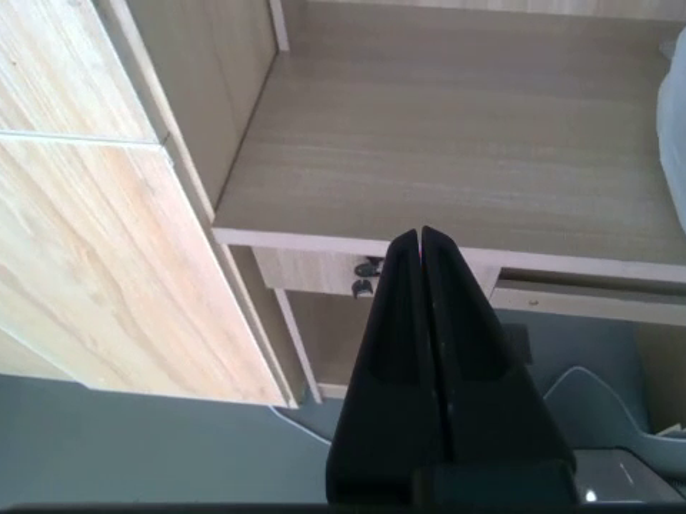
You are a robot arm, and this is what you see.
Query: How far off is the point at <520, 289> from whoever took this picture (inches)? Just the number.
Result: 22.3
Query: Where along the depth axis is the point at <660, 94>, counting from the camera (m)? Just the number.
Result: 0.567
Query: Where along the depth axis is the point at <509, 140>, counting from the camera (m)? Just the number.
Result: 0.568
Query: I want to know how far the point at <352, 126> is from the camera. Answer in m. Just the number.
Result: 0.595
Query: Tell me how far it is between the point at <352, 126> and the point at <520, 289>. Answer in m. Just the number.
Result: 0.294
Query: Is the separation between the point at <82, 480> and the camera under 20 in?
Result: Nope.
